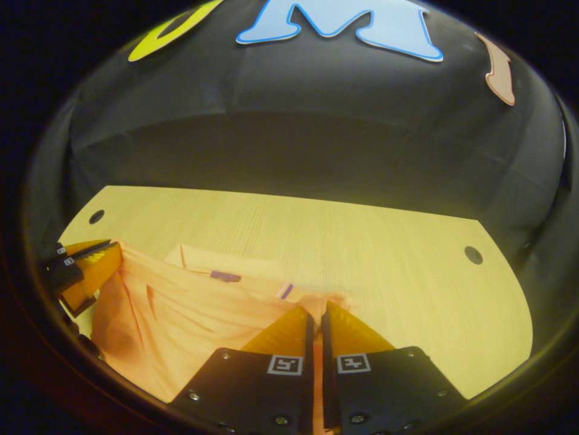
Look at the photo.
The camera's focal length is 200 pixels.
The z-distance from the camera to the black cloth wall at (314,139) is 28.5 centimetres.
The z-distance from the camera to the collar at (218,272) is 21.9 centimetres.
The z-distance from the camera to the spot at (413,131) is 24.7 centimetres.
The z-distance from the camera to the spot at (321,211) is 32.5 centimetres.
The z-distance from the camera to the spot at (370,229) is 29.3 centimetres.
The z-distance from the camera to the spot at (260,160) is 31.9 centimetres.
